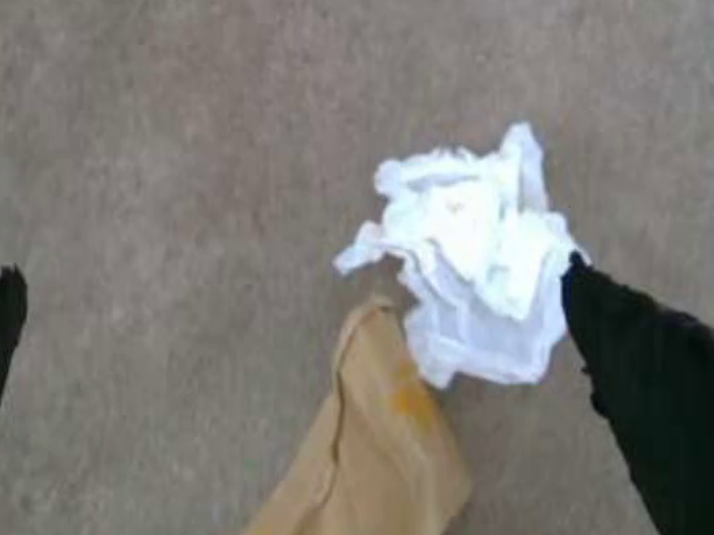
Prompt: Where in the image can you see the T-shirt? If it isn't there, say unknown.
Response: unknown

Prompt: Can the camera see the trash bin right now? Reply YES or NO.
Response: NO

